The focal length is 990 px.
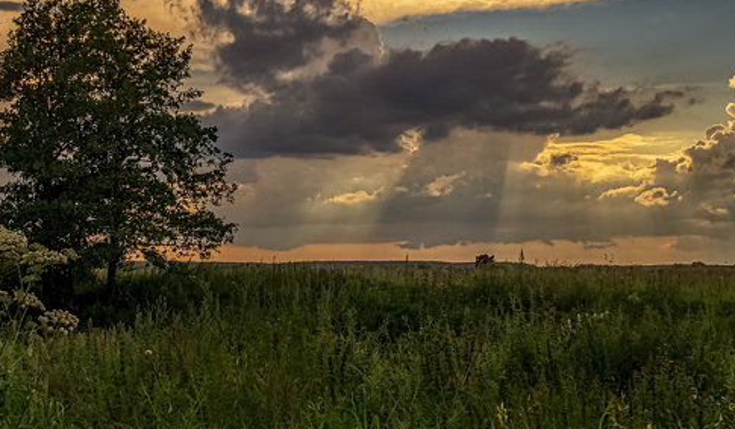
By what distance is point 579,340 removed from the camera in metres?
13.6

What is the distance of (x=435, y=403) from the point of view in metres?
8.79

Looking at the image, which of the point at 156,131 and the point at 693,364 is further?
the point at 156,131

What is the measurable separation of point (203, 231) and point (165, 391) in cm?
2019

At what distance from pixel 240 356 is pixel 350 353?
1.09 metres

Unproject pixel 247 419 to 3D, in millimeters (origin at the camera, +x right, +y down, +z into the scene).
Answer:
(-943, 1597, 7627)

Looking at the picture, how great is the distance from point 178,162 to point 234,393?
2038 centimetres

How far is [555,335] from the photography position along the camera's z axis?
14.2 m

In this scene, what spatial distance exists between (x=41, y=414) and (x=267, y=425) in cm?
181

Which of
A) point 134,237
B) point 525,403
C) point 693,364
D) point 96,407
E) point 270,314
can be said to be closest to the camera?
point 96,407

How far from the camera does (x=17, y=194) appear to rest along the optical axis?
86.8 ft

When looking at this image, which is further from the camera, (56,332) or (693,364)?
(693,364)

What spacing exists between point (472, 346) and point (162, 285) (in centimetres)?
1677

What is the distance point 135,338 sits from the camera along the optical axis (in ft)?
35.4

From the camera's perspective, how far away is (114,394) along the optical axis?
816 cm

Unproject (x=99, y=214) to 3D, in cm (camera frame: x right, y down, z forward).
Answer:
(-709, 1, 2551)

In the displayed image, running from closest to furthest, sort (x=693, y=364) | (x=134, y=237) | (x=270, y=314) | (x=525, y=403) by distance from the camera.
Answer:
(x=525, y=403), (x=693, y=364), (x=270, y=314), (x=134, y=237)

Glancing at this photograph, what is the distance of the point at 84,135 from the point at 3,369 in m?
21.5

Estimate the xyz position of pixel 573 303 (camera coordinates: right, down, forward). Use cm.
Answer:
(443, 197, 2228)

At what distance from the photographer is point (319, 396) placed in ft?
27.9

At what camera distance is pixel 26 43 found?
94.6 feet

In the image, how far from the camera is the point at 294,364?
32.3 feet
